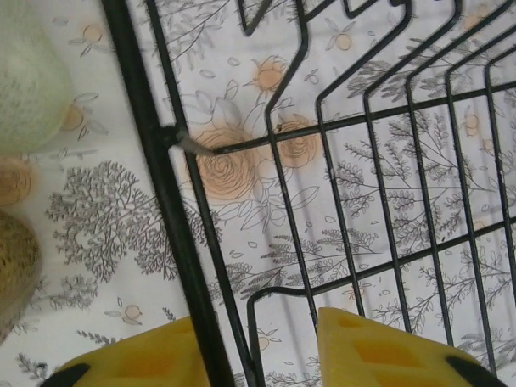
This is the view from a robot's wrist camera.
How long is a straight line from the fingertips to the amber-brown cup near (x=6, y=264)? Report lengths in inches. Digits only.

3.9

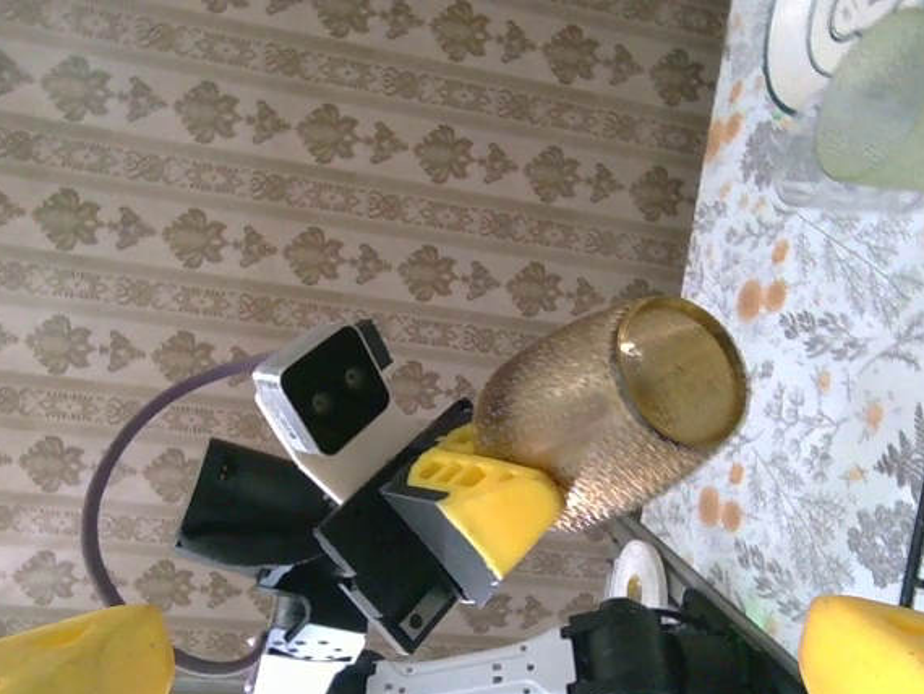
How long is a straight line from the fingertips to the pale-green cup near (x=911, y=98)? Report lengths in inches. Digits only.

12.7

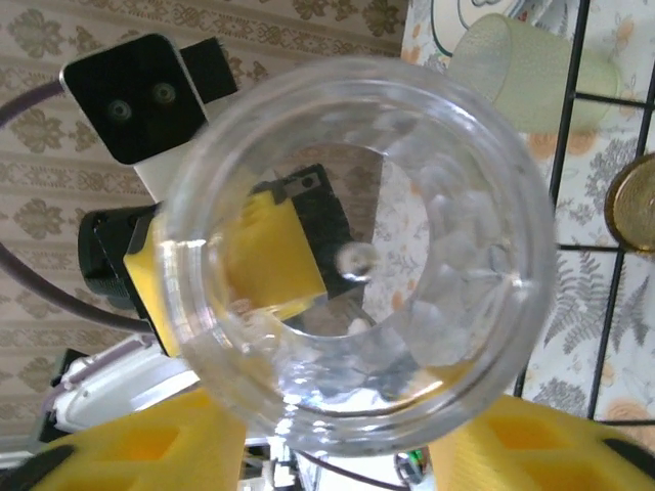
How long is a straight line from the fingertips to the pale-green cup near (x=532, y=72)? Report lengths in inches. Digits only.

10.5

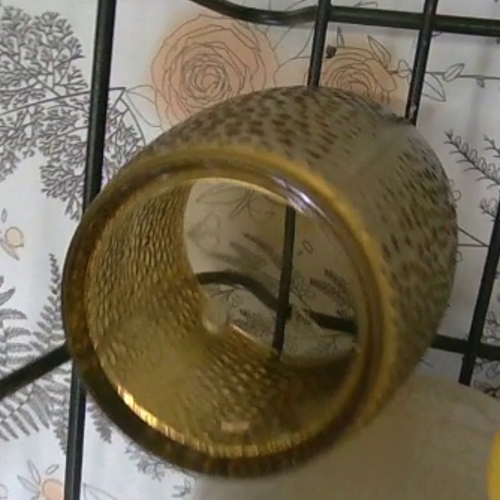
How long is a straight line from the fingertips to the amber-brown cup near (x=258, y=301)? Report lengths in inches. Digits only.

3.8

